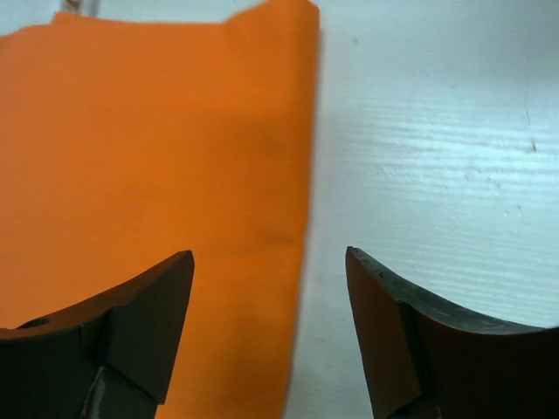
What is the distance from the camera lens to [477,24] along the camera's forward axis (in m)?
0.200

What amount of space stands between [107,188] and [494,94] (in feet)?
0.847

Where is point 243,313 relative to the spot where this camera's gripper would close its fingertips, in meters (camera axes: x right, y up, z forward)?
(-0.019, -0.045, 0.067)

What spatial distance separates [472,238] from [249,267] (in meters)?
0.131

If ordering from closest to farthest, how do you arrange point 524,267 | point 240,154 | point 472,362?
point 472,362 < point 524,267 < point 240,154

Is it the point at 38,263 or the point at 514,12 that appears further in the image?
the point at 38,263

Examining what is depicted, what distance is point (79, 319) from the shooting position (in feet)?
0.250

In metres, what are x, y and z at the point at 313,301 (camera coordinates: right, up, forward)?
(0.020, -0.057, 0.219)

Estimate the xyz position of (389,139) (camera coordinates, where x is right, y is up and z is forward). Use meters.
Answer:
(0.066, 0.045, 0.212)

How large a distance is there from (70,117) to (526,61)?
0.308m

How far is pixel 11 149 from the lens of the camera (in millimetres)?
271

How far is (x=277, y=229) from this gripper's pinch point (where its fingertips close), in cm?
6.9

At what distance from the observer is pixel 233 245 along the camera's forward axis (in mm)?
221

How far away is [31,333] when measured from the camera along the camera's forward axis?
6.3 cm

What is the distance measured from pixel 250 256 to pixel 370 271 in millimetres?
118

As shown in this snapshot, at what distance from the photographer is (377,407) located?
0.105m

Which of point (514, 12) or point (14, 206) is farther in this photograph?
point (14, 206)

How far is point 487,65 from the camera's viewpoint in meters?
0.196

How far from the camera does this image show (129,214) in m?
0.244

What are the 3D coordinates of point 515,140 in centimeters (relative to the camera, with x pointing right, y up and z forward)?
(12.9, 3.9, 18.8)

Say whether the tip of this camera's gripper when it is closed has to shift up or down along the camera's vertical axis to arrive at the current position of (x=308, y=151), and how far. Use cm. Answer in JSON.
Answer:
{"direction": "up", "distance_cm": 5.8}

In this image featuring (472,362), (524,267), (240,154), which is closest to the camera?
(472,362)

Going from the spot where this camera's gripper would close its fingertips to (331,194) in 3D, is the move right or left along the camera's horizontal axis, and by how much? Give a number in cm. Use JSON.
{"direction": "right", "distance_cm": 3.7}

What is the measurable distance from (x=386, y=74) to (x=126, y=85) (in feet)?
0.610

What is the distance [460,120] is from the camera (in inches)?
7.82

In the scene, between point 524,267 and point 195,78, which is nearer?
point 524,267

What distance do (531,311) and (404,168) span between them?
10.1 centimetres
